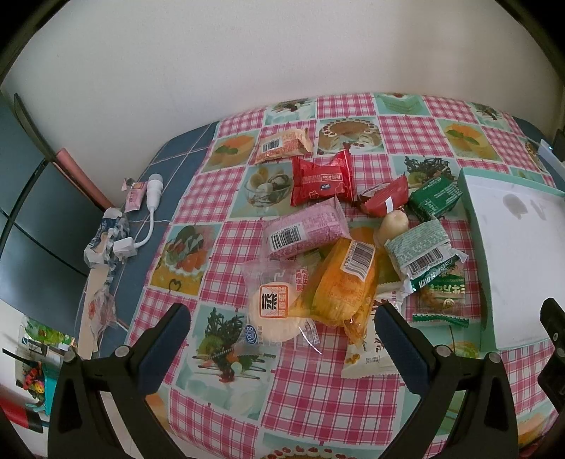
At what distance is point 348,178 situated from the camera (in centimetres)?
25.6

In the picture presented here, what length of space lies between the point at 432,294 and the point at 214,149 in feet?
1.621

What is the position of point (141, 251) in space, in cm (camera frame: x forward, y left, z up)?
(35.6, 26.9, -1.7)

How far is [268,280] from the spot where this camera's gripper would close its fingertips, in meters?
0.113

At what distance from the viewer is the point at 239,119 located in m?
0.459

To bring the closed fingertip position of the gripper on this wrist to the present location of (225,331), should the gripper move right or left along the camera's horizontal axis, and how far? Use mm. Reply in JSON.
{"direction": "left", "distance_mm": 64}

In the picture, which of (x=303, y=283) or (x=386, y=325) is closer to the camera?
(x=386, y=325)

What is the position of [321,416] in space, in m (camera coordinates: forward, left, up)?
(0.148, -0.037, -0.159)

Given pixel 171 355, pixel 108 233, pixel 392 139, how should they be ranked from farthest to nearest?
pixel 108 233 > pixel 392 139 > pixel 171 355

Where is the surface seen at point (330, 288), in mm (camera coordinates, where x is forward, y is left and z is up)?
(164, -38, -36)

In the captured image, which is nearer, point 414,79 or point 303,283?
point 303,283

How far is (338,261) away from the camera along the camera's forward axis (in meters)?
0.173

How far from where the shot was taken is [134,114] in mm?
555

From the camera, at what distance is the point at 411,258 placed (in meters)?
0.167

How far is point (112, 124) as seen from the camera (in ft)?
1.941

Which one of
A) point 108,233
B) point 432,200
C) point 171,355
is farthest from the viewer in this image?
point 108,233

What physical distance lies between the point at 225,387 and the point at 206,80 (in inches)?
26.32

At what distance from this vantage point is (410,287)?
0.540 ft

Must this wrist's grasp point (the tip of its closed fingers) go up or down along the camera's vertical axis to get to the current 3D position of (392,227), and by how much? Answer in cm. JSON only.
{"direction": "up", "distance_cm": 5.0}

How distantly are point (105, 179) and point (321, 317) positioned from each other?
1.389m

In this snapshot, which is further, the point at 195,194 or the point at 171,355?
the point at 195,194

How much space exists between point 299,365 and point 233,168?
34.4 cm

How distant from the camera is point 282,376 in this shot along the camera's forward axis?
0.603 feet

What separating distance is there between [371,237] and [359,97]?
336 mm

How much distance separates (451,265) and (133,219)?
1.940ft

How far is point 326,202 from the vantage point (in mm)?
239

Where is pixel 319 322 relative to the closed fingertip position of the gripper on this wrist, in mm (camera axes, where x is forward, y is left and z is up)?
(73, -38, -45)
